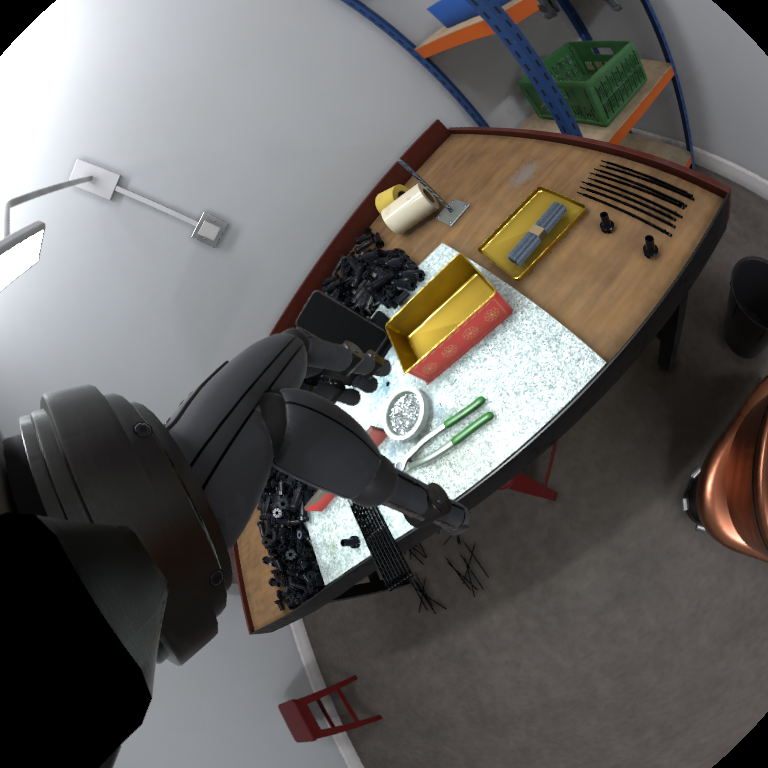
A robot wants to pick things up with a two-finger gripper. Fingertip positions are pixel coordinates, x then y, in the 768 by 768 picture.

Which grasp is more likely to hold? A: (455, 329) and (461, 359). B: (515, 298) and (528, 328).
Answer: A

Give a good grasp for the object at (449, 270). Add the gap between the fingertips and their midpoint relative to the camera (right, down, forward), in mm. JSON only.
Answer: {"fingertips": [[397, 369], [418, 343]], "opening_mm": 56, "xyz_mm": [39, -46, 503]}

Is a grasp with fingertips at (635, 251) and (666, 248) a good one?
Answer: Yes

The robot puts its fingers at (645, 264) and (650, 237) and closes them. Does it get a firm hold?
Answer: Yes

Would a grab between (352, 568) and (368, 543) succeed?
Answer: No

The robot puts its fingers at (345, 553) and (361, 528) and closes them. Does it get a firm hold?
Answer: Yes

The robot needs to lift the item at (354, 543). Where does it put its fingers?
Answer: [[343, 537], [365, 549]]

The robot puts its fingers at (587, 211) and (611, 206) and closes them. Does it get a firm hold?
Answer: No

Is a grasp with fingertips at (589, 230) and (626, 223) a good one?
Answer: Yes

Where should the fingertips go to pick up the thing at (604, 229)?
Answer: [[594, 229], [620, 224]]

